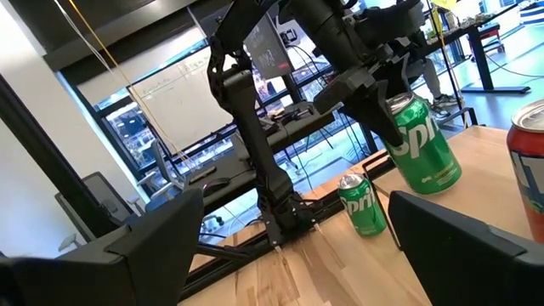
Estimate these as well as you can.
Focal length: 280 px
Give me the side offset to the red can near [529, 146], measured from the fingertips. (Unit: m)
right by 0.154m
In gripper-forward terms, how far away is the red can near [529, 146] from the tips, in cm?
about 7.2cm
